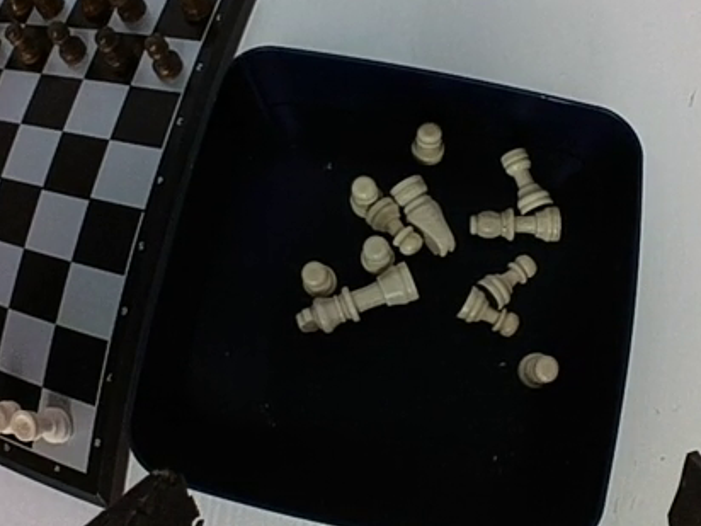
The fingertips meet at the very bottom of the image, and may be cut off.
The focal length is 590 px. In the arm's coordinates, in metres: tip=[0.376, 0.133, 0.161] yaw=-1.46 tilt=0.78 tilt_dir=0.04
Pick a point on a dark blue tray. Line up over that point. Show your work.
Dark blue tray: at (398, 426)
Where the gripper would land: (411, 440)
Error right in the image: about -0.006 m
Error up in the image: about 0.007 m
Image right, in the arm's axes = (cos(yaw), sin(yaw)) = (cos(-1.46), sin(-1.46)) = (0.111, -0.994)
Image up, in the arm's axes = (-sin(yaw), cos(yaw)) = (0.994, 0.111)
Move = error right * image right + error up * image up = -0.006 * (0.111, -0.994) + 0.007 * (0.994, 0.111) = (0.006, 0.007) m
Goal = tip + move = (0.376, 0.133) + (0.006, 0.007) = (0.382, 0.140) m
Distance to move = sqrt(0.006^2 + 0.007^2) = 0.009 m
Already lined up (within 0.02 m)? 0.009 < 0.02, so yes
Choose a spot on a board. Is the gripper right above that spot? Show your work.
Board: at (46, 167)
Where the gripper would land: (411, 440)
Error right in the image: about -0.191 m
Error up in the image: about 0.126 m
Image right, in the arm's axes = (cos(yaw), sin(yaw)) = (cos(-1.46), sin(-1.46)) = (0.111, -0.994)
Image up, in the arm's axes = (-sin(yaw), cos(yaw)) = (0.994, 0.111)
Move = error right * image right + error up * image up = -0.191 * (0.111, -0.994) + 0.126 * (0.994, 0.111) = (0.104, 0.204) m
Goal = tip + move = (0.376, 0.133) + (0.104, 0.204) = (0.480, 0.337) m
Distance to move = sqrt(0.104^2 + 0.204^2) = 0.229 m
Lined up (within 0.02 m)? 0.229 >= 0.02, so no
